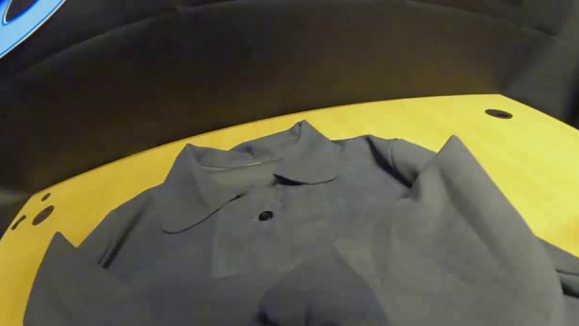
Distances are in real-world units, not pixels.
A straight line from the spot at (383,220) to the spot at (473,44) would be 48.4 cm long.
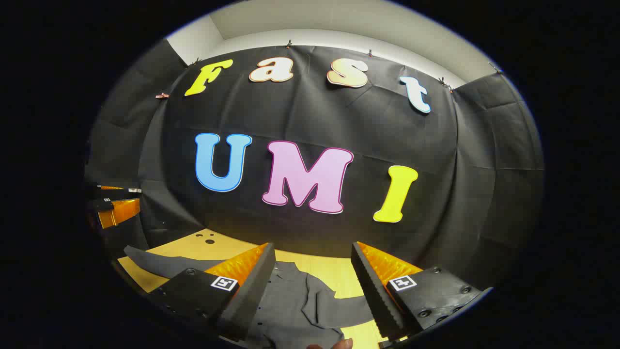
A straight line from the spot at (202,154) to the spot at (213,147) would be 7.3 cm long.
